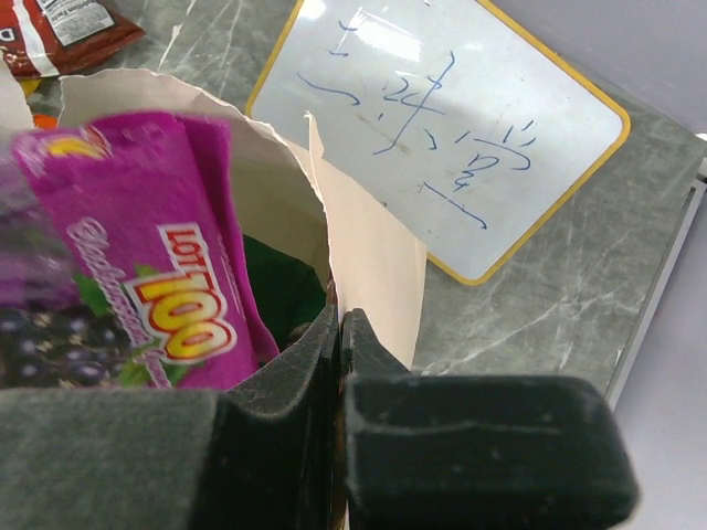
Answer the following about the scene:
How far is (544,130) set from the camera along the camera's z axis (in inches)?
14.87

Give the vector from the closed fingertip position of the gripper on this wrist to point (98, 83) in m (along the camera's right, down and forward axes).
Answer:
(-0.107, -0.091, 0.030)

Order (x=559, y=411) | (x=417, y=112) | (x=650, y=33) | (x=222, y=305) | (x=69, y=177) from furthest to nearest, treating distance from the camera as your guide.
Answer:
(x=650, y=33) → (x=417, y=112) → (x=222, y=305) → (x=69, y=177) → (x=559, y=411)

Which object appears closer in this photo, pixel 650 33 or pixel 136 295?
pixel 136 295

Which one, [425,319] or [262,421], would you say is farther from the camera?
[425,319]

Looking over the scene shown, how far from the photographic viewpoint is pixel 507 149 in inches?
15.38

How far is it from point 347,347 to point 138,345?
3.67 inches

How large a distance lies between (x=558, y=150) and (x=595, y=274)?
180 mm

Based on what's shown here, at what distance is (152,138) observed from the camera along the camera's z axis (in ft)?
0.470

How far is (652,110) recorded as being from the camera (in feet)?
1.651

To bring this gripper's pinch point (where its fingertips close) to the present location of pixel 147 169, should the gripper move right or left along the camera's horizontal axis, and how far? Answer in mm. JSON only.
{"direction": "left", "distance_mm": 67}

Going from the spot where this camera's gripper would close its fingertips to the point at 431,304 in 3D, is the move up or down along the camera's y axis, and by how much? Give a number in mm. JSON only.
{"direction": "down", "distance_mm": 29}

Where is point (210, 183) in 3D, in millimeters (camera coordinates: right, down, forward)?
(-54, -28, 156)

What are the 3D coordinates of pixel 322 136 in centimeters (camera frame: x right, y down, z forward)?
(-3.9, -12.3, 42.4)

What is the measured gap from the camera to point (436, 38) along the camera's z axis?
1.204 ft

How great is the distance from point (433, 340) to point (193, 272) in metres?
0.355

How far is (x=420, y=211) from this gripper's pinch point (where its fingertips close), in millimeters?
299

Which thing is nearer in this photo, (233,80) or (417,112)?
(417,112)

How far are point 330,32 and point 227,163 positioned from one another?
0.286m

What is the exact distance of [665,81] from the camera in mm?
468

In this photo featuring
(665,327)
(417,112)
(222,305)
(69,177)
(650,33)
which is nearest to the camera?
(69,177)

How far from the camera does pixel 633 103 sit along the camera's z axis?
50.2 centimetres

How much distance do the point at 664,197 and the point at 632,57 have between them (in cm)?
16.0

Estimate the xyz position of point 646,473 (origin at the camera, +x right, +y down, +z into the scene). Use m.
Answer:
(0.302, 0.224, 0.456)

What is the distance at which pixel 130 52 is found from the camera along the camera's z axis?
1.522 feet

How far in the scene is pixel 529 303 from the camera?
48.2 cm

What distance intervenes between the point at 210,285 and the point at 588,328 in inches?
17.86
